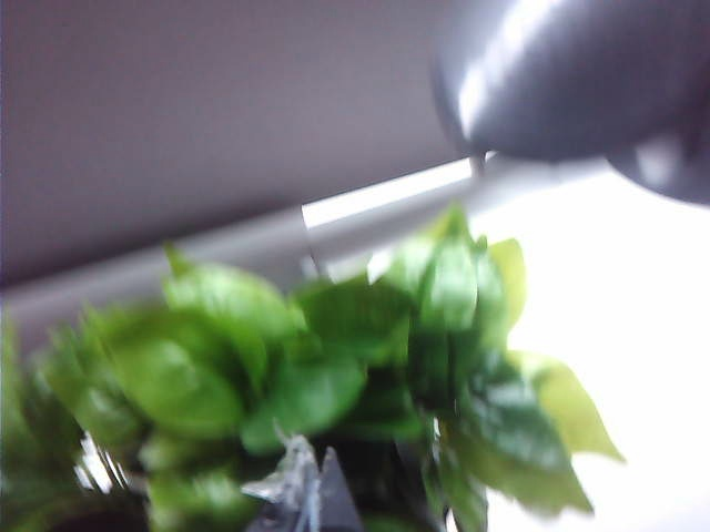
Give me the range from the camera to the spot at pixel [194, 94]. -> around 49.8 centimetres
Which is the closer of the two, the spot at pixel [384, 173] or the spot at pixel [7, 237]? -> the spot at pixel [7, 237]
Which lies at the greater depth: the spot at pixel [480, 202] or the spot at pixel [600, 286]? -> the spot at pixel [480, 202]
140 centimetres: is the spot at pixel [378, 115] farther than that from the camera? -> no
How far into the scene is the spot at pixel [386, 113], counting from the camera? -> around 62.2 centimetres
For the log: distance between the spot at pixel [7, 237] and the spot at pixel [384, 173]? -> around 43.6 centimetres
